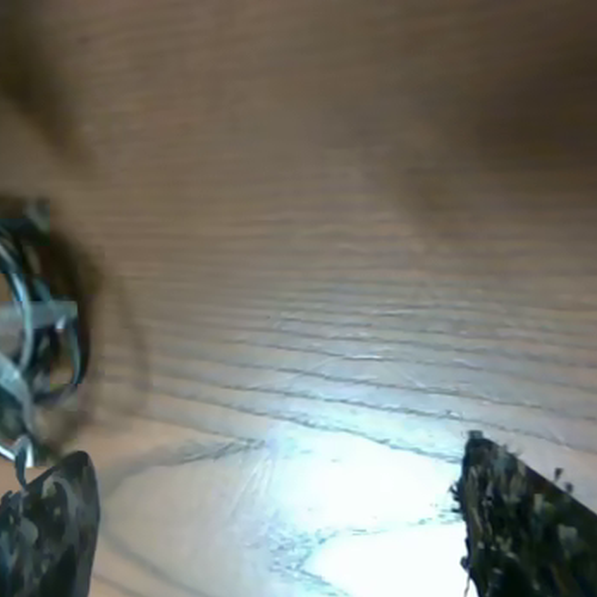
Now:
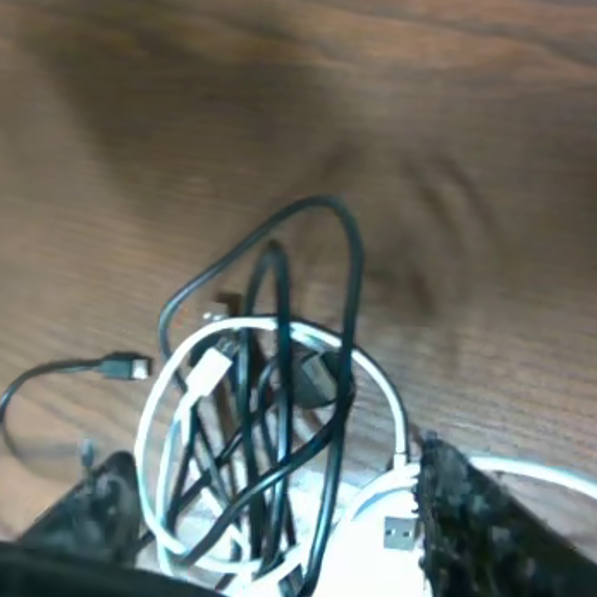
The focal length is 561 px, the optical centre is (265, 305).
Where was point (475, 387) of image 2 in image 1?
[401, 273]
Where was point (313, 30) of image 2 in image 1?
out of view
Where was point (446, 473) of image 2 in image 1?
on the gripper
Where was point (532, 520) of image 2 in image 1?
on the gripper
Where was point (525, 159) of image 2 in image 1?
[403, 24]
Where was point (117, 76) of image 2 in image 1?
out of view
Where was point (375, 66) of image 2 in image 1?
out of view
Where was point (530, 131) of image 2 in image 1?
out of view
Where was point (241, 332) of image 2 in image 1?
moved
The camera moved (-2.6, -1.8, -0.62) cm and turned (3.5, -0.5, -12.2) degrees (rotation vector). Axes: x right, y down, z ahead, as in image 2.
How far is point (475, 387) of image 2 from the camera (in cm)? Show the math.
Match in image 1: (401, 273)
Lens distortion: small
With the camera's turn undone = (401, 273) rotated by (-3.5, 0.5, 12.2) degrees = (406, 337)
Parallax in x = 406 - 475 = -69 px
Pixels from centre = 406 - 265 = 141 px
Depth = (focal length * move right - pixels from centre * move ahead) / parallax = (561 * (-2.6) - 141 * (-0.62)) / (-69) = (-1458.6 - (-87.42)) / (-69) = -1371.18 / (-69) = 19.9 cm
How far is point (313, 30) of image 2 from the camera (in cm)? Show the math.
Match in image 1: out of view, so can't triangulate
Depth by eye ~ 22.3 cm
